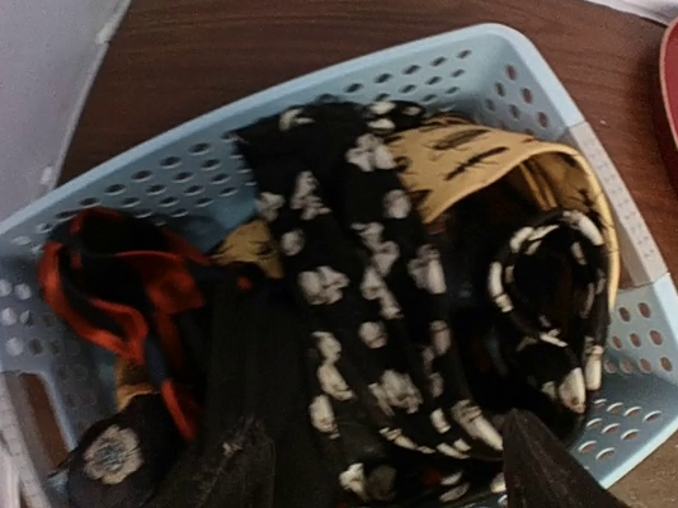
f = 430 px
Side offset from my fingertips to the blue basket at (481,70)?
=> Roughly 4.9 centimetres to the right for the blue basket at (481,70).
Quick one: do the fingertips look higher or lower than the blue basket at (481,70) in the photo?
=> The fingertips are lower in the photo.
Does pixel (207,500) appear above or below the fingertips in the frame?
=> Pixel (207,500) appears below the fingertips in the frame.
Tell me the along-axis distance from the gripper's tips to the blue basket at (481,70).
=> Roughly 16.6 centimetres.
